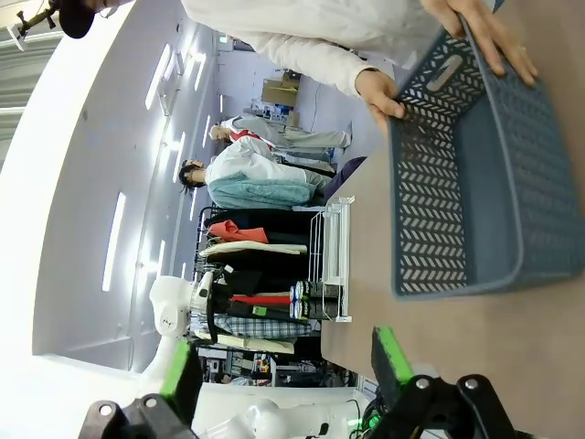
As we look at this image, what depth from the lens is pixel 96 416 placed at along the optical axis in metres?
0.078

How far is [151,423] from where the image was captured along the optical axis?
7.9cm

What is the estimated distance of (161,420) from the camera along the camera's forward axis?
79 millimetres

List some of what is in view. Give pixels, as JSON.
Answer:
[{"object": "distant dispenser", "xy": [333, 247]}, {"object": "basket", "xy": [475, 183]}]

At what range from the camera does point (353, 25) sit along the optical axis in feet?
1.811

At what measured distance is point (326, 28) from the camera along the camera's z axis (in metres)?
0.567

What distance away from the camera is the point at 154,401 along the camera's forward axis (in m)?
0.087

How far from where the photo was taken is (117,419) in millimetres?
79

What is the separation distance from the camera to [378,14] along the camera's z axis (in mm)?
521
